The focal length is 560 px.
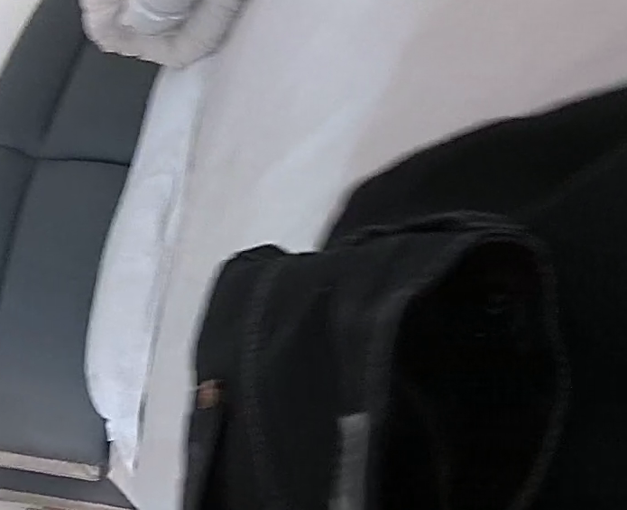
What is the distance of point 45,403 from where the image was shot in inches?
51.33

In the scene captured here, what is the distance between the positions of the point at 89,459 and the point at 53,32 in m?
1.49

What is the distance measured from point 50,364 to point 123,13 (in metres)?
0.89

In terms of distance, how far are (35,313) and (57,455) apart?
390 millimetres

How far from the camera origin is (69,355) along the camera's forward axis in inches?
54.00

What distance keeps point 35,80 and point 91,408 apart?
3.724ft

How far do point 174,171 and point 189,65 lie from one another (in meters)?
0.34

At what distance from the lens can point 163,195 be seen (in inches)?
50.07

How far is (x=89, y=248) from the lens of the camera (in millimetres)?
1500

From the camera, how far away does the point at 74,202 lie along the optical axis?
1.55 m

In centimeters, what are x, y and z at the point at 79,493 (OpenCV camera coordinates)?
(-62.9, 57.7, 125.4)

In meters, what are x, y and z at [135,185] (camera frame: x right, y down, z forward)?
(-0.457, -0.191, 1.377)

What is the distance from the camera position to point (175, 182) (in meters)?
1.25

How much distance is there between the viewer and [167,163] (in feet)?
4.29

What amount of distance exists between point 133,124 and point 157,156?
1.280ft

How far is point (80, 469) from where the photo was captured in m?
1.26

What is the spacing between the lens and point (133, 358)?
3.690 ft

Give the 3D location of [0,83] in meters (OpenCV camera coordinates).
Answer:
(-1.094, -0.646, 1.657)
